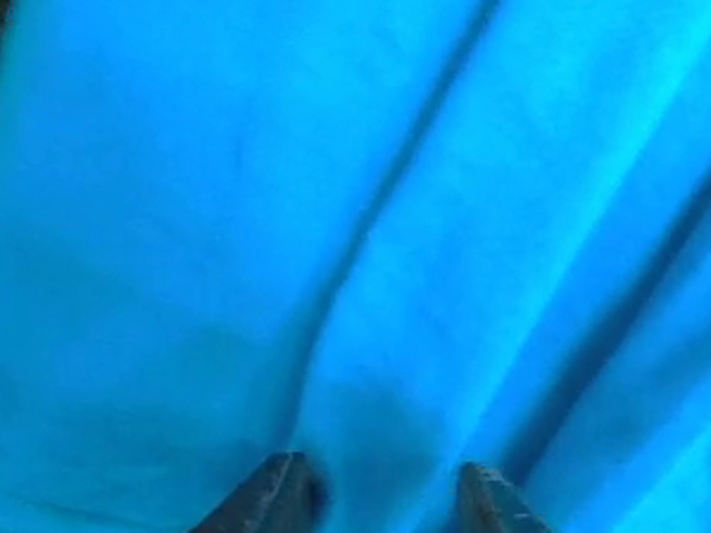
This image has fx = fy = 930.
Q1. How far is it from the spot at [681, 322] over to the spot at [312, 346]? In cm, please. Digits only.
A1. 5.9

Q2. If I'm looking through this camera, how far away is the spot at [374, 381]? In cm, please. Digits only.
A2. 14.4

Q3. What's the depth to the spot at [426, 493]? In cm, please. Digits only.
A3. 15.1

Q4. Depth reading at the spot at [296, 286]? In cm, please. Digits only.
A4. 14.3

